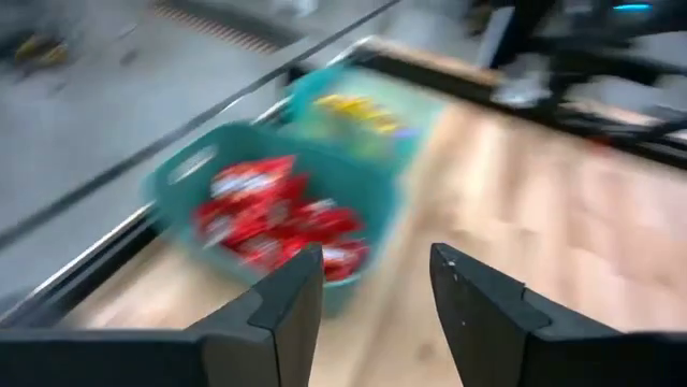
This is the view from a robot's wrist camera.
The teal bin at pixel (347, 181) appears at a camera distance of 360 millimeters.
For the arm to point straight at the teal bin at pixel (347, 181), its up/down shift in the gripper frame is 53 millimeters down.
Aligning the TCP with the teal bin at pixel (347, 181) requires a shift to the left.
